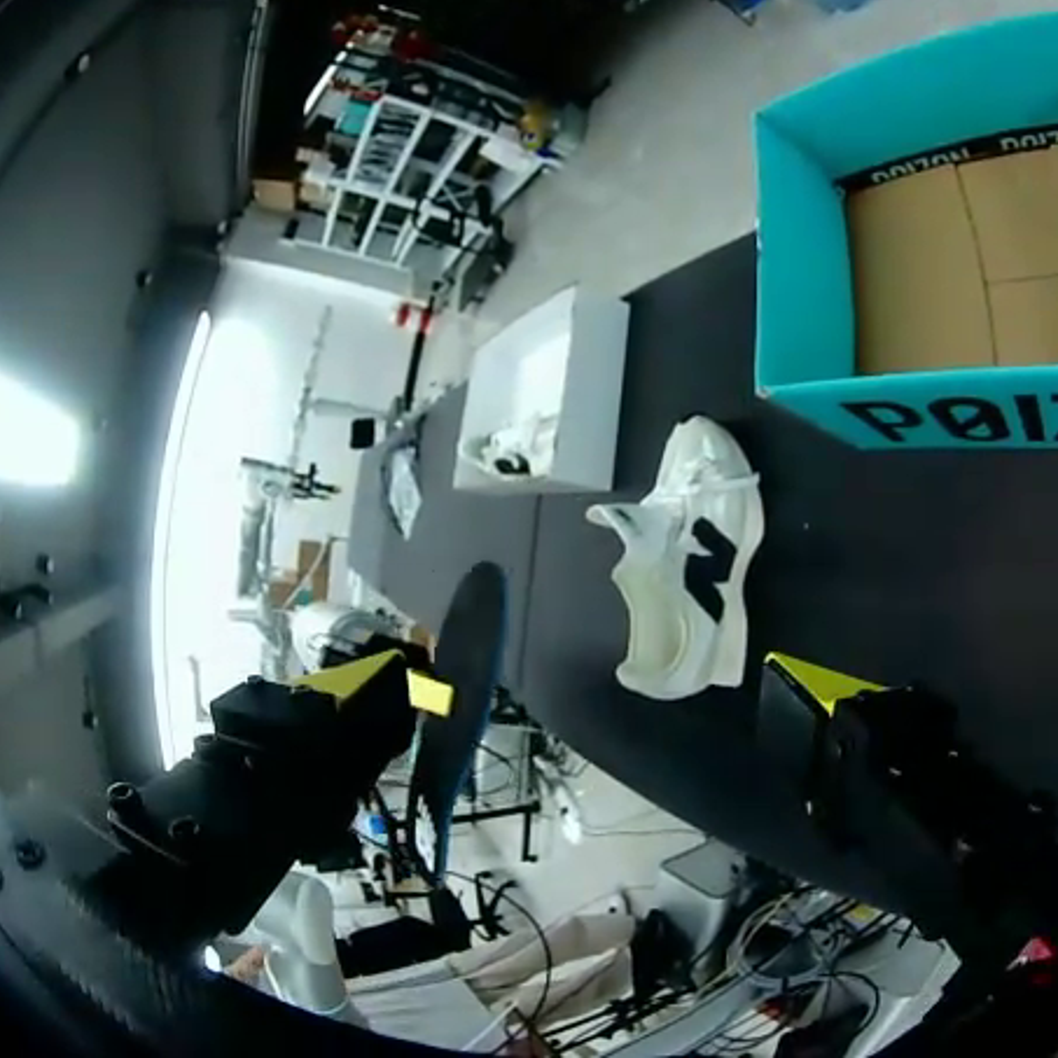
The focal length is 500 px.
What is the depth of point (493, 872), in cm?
227.0
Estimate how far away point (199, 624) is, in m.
3.529
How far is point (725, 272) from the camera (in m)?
0.564
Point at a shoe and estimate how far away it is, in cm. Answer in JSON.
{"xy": [683, 578], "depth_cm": 43.5}
